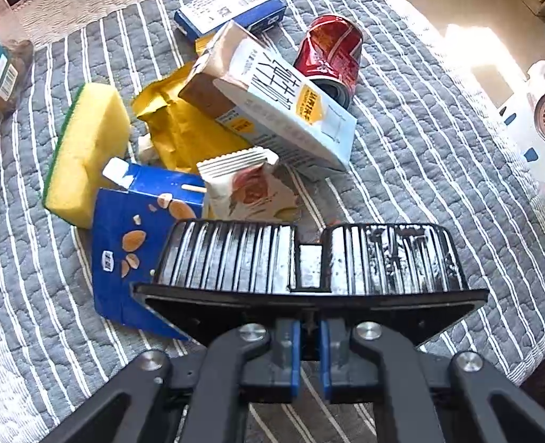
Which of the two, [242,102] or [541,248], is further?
[541,248]

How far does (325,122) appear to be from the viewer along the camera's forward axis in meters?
0.21

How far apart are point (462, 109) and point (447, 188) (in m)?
0.10

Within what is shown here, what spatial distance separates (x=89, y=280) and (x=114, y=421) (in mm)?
177

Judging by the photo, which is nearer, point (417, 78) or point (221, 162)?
point (221, 162)

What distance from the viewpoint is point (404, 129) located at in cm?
26.4

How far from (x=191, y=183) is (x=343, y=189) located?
116 millimetres

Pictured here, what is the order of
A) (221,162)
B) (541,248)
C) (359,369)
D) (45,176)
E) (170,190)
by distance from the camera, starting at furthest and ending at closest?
(541,248), (45,176), (170,190), (221,162), (359,369)

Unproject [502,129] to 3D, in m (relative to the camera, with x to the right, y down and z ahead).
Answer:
(0.247, -0.095, 0.278)

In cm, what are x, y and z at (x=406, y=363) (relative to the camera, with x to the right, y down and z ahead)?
(2.9, 3.3, 6.4)

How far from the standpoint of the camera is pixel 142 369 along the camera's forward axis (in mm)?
70

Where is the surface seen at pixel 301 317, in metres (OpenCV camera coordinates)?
(0.008, 0.027, 0.090)

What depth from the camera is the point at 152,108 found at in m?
0.18

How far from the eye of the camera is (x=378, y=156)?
25.4 cm

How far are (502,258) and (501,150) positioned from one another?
0.12 metres

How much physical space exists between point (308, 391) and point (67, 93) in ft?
1.02

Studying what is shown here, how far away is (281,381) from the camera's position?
0.223 feet

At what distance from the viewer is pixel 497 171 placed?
267mm

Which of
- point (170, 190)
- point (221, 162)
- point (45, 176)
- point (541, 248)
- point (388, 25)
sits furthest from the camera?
point (388, 25)

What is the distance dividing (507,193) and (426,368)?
280 mm

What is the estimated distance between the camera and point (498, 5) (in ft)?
2.66

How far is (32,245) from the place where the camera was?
207 mm

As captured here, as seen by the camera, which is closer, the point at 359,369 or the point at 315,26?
the point at 359,369
